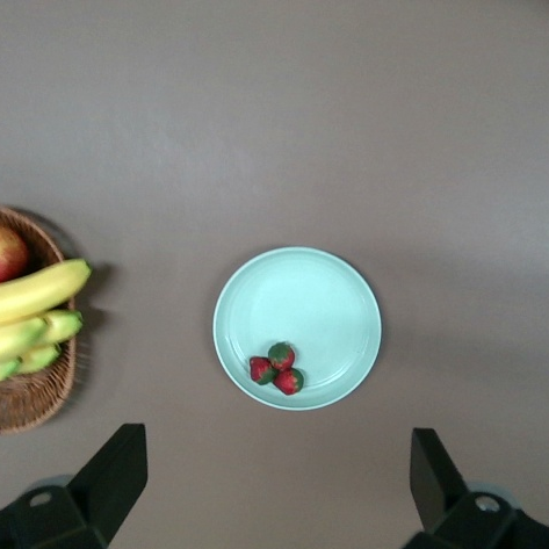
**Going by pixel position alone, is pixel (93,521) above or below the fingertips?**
below

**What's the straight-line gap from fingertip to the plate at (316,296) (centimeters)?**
38.6

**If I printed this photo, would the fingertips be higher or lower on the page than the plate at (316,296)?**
lower

